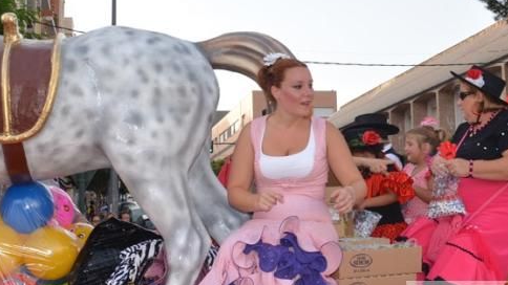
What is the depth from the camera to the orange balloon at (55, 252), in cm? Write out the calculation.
Edges: (22, 250), (80, 250)
Real span across the view ≈ 25.2 cm
Apparent span = 80 - 22 = 58 px
Focal length ≈ 760 px
Distance = focal length × real span / apparent span = 760 × 25.2 / 58 = 330.2 cm
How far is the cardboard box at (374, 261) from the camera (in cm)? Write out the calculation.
Edges: (341, 258), (421, 258)
Real span across the view ≈ 33.8 cm
Apparent span = 421 - 341 = 80 px
Distance = focal length × real span / apparent span = 760 × 33.8 / 80 = 321.1 cm
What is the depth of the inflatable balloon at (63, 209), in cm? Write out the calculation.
Edges: (61, 188), (67, 229)
Real span across the view ≈ 20.7 cm
Apparent span = √((67 - 61)² + (229 - 188)²) = 41 px
Distance = focal length × real span / apparent span = 760 × 20.7 / 41 = 383.7 cm
